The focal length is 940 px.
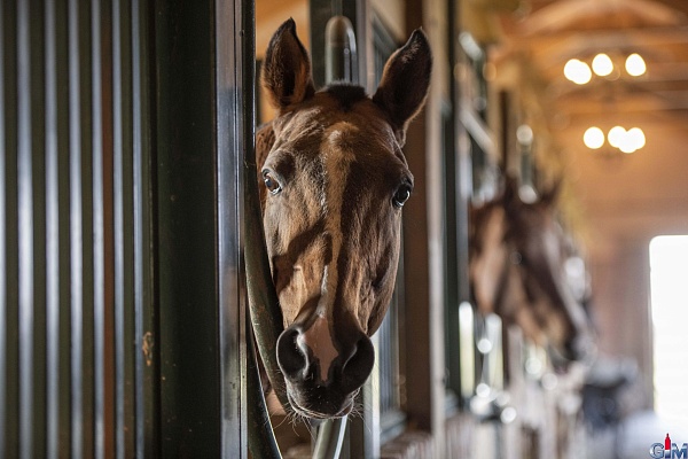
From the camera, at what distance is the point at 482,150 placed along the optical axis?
252 inches

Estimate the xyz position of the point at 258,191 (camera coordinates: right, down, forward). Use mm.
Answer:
(-147, -66, 1613)

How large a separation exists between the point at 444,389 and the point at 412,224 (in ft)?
7.67

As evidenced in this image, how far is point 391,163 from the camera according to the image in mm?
1559

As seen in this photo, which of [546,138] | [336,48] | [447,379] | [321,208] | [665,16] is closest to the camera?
[321,208]

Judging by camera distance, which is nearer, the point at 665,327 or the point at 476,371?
the point at 476,371

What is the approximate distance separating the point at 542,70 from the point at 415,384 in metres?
6.37

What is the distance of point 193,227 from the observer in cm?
160

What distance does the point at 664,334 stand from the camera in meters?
17.3

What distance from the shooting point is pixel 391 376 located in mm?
3805

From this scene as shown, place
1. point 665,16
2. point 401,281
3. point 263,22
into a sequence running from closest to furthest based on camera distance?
point 263,22, point 401,281, point 665,16

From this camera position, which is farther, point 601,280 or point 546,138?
point 601,280

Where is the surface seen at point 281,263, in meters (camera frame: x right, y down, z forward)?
(-0.10, 0.06, 1.56)

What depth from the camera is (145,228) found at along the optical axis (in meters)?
1.63

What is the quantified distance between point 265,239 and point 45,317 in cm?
40

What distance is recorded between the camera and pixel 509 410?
5266 mm

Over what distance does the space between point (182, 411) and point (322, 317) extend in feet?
1.23

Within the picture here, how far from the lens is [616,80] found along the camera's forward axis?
31.9 ft

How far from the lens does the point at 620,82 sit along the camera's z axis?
10172mm

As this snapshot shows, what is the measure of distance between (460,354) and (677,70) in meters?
7.65

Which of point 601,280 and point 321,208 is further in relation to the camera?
point 601,280

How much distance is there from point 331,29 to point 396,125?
1.13 ft

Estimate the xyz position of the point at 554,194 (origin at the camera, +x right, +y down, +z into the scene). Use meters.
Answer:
(1.21, -0.20, 5.39)
